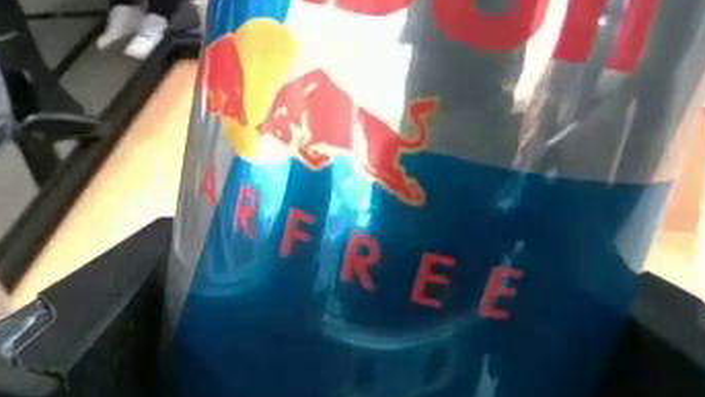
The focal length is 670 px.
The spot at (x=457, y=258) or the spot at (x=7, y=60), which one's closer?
The spot at (x=457, y=258) sits closer.
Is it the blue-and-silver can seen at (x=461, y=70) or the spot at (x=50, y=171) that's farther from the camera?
It's the spot at (x=50, y=171).
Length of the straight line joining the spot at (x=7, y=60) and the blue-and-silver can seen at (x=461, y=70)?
Straight line: 225.4 centimetres.
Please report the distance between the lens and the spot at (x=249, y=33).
The camera is 6.4 centimetres from the spot at (x=249, y=33).
